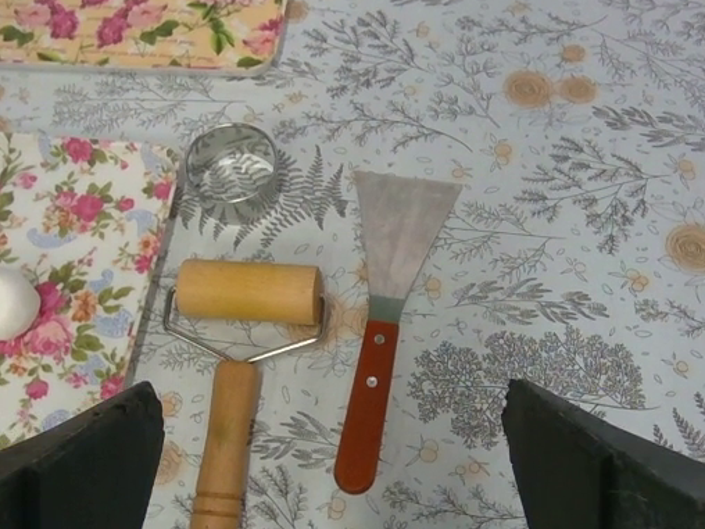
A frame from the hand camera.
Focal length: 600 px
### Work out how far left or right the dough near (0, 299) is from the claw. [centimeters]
It comes to 22.7 centimeters left.

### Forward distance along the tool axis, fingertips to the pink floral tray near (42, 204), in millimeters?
Around 289 millimeters to go.

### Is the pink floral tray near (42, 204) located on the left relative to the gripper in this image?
yes

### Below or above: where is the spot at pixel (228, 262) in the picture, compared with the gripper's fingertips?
The spot at pixel (228, 262) appears above the gripper's fingertips in the picture.

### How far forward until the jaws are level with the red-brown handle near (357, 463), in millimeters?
It's 89 millimeters.

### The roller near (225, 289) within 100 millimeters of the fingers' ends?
no

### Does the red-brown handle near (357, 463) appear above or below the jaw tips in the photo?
In the photo, the red-brown handle near (357, 463) is below the jaw tips.

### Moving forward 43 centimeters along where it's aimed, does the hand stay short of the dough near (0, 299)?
no

